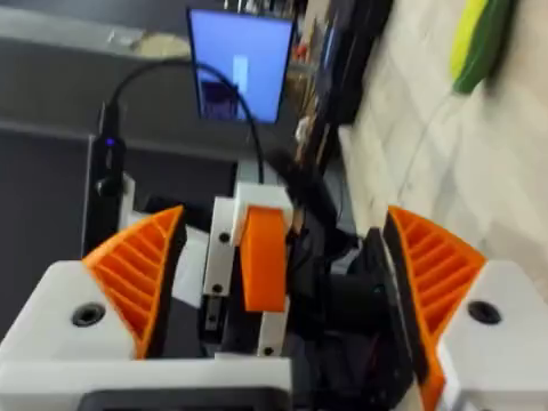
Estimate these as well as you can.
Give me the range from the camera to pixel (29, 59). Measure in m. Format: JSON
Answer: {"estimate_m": 3.09}
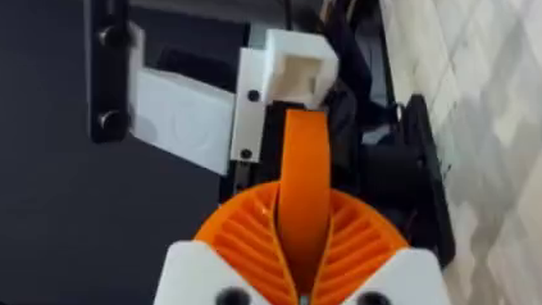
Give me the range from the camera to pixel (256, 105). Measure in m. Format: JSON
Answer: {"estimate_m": 0.29}
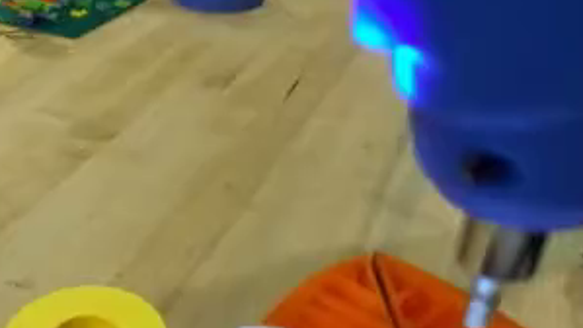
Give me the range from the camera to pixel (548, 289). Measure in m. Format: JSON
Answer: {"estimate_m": 0.47}
